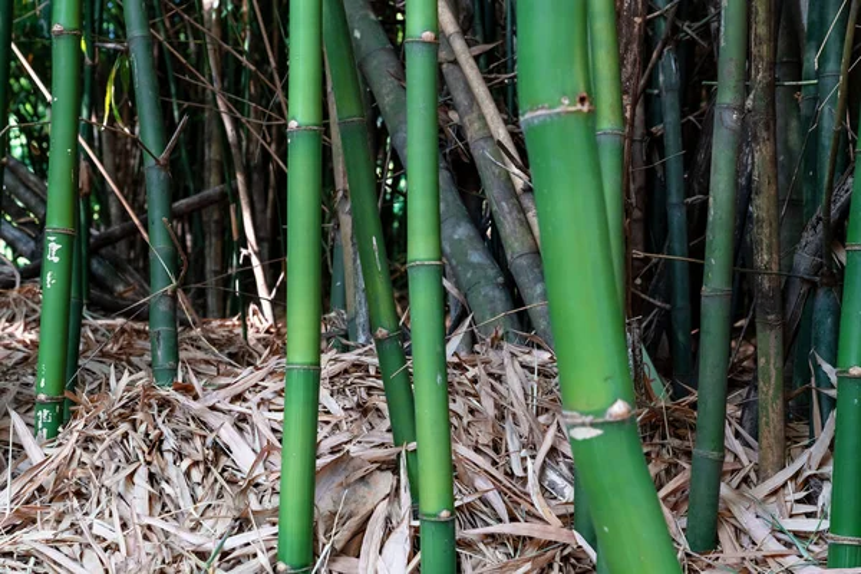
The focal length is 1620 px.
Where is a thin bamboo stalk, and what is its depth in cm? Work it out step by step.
Position in the image: (240, 184)
Edges: (208, 35), (271, 322)
Size in the image = √((271 − 208)² + (322 − 35)²) = 294 px
Physical size ≈ 82.8 cm
Distance from the camera = focal length × physical size ÷ size in the image = 1620 × 82.8 ÷ 294 = 456.2 cm
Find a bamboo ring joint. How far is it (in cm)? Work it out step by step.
Position in the image: (594, 422)
Edges: (566, 429), (633, 411)
Size in the image = √((633 − 566)² + (429 − 411)²) = 69 px
Physical size ≈ 9.4 cm
Distance from the camera = focal length × physical size ÷ size in the image = 1620 × 9.4 ÷ 69 = 220.7 cm
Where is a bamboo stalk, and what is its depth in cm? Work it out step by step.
Position in the image: (502, 201)
Edges: (445, 43), (551, 345)
Size in the image = √((551 − 445)² + (345 − 43)²) = 320 px
Physical size ≈ 69.3 cm
Distance from the camera = focal length × physical size ÷ size in the image = 1620 × 69.3 ÷ 320 = 350.8 cm
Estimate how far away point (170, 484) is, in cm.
319.3
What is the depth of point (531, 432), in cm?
326.9
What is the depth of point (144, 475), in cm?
319.5
